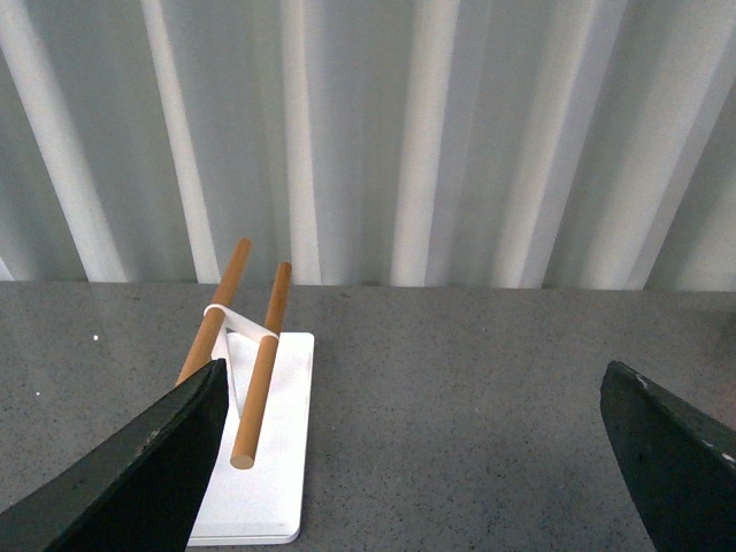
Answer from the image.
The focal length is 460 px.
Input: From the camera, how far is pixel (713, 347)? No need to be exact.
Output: About 58 cm
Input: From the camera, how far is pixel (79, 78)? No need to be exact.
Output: About 52 cm
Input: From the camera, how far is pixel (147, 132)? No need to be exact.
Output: About 58 cm
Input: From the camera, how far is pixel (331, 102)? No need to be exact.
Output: About 53 cm
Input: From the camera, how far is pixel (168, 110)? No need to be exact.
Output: About 52 cm
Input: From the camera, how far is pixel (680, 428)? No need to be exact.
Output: About 8 cm
